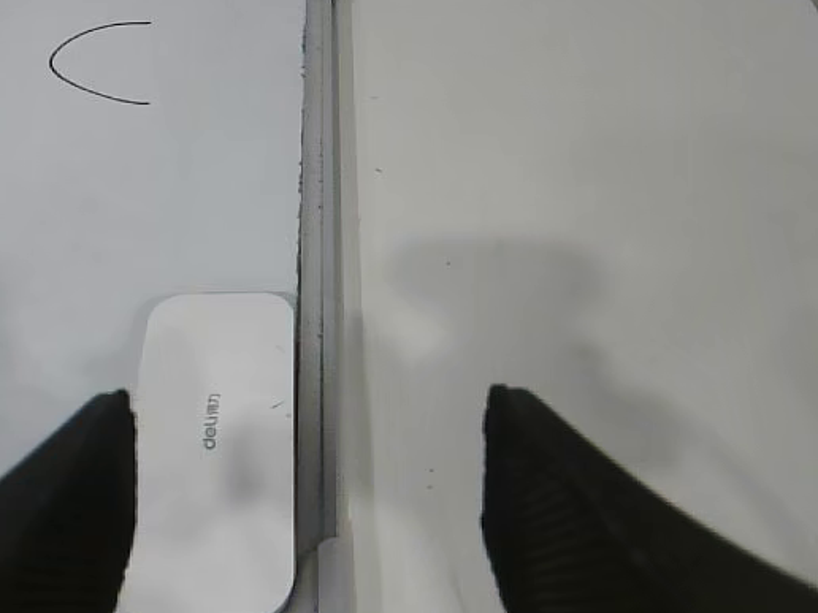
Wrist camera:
Q1. how far should the hand go to the side and up or down to be in front of the white eraser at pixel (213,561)
(Unit: centimeters) Count right and up as positive.
A1. [-3.1, -13.0]

Q2. How far should I advance the hand so its fingertips are level with the white eraser? (Unit: centimeters)
A2. 10.9

